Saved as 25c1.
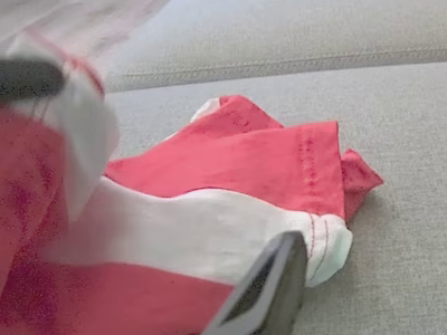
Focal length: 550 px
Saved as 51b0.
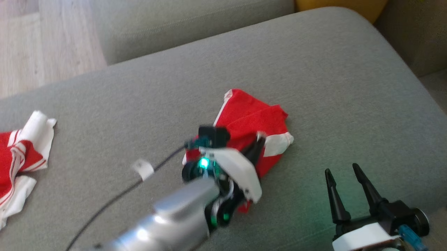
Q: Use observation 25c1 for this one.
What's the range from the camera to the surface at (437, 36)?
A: about 63.4 cm
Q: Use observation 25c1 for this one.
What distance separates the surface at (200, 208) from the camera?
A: about 22.2 cm
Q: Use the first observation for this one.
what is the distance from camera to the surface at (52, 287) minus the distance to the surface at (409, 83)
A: about -20.3 cm
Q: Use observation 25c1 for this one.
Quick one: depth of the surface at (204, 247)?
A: about 21.7 cm
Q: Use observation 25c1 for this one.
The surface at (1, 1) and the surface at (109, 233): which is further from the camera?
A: the surface at (1, 1)
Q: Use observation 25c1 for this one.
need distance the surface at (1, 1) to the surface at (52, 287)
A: about 326.3 cm
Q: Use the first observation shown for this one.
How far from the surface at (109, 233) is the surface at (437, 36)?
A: about 53.9 cm
